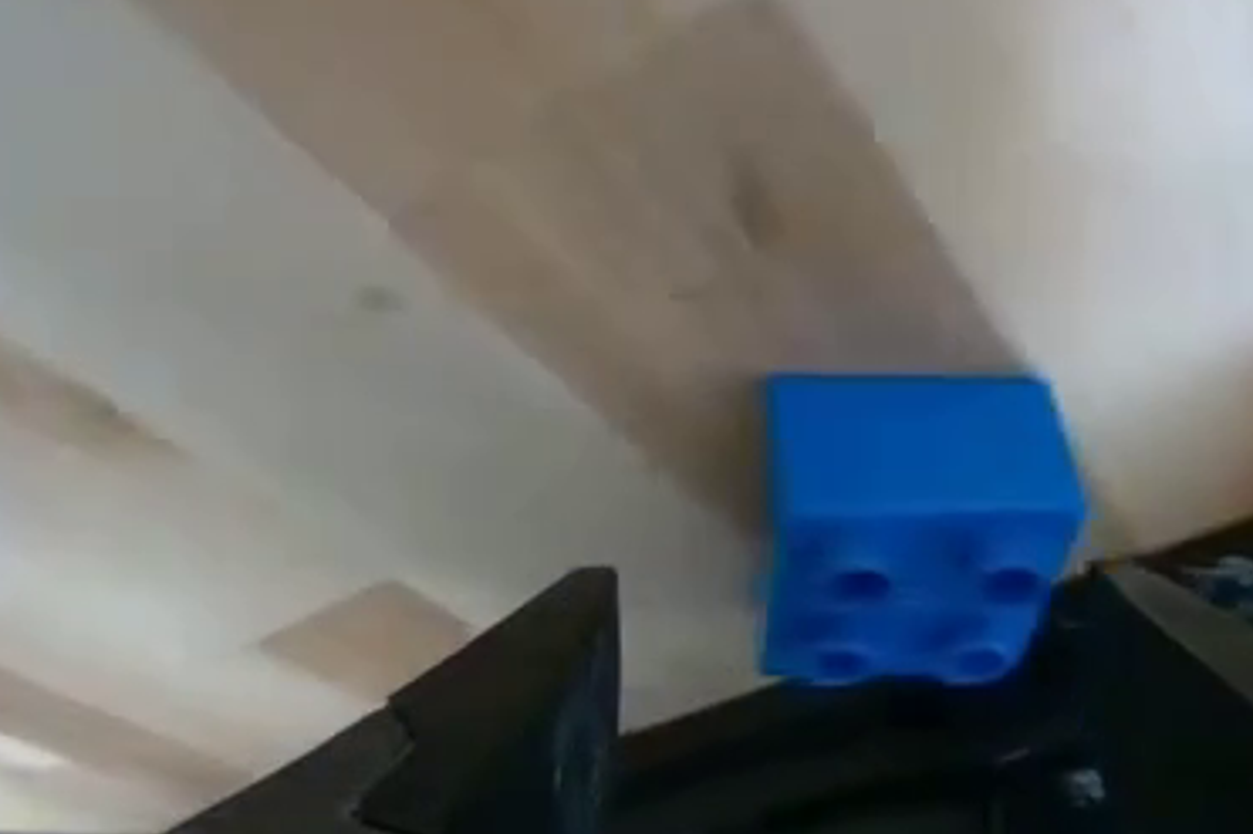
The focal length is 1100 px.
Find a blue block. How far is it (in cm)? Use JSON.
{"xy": [927, 498], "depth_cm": 11.6}
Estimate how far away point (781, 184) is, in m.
0.11
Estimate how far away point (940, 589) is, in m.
0.12
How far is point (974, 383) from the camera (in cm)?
12.7
